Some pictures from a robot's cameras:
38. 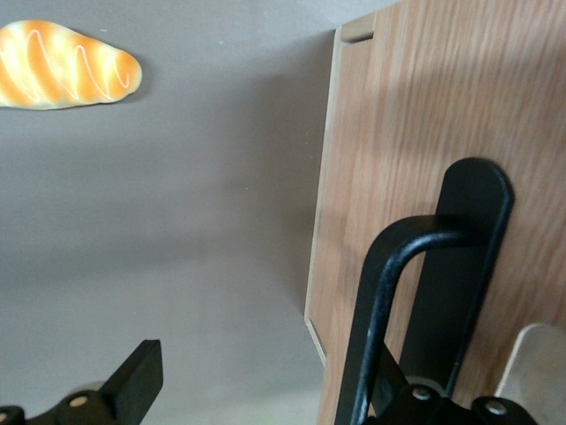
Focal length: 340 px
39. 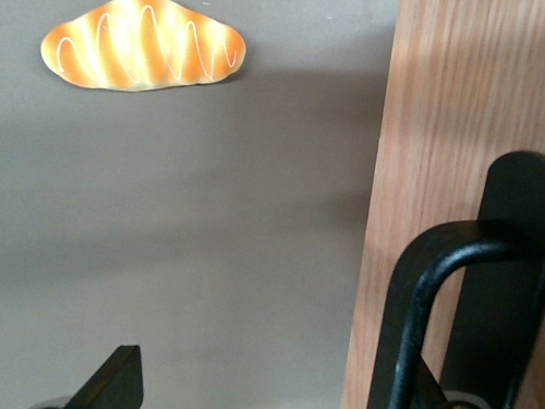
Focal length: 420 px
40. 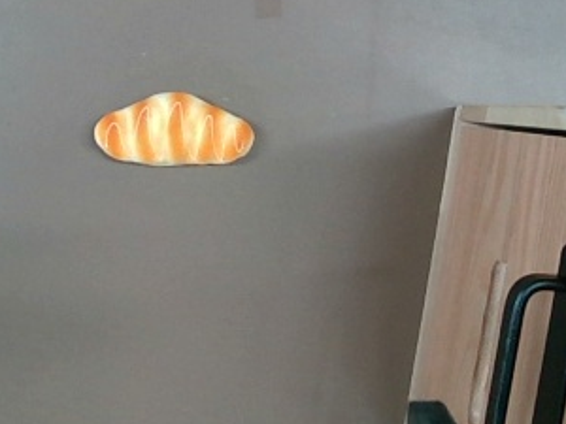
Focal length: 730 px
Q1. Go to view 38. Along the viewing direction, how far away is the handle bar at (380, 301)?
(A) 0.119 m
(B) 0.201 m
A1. (A)

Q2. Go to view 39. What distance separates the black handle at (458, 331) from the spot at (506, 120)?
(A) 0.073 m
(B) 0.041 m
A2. (A)

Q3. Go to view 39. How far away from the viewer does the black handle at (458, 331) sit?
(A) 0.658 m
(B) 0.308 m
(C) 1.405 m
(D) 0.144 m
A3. (D)

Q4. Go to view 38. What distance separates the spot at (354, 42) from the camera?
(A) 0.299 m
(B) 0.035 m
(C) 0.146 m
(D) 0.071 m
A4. (A)

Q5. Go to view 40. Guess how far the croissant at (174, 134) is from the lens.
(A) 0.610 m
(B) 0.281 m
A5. (A)

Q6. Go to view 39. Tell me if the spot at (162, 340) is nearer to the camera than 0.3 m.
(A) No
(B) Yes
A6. (A)

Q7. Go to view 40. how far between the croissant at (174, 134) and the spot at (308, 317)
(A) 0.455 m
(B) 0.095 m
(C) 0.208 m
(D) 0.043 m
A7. (C)

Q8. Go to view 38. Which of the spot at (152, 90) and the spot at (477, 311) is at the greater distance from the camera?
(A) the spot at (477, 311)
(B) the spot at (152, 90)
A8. (B)

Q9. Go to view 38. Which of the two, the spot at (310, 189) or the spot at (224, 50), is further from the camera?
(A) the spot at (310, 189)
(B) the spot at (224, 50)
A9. (A)

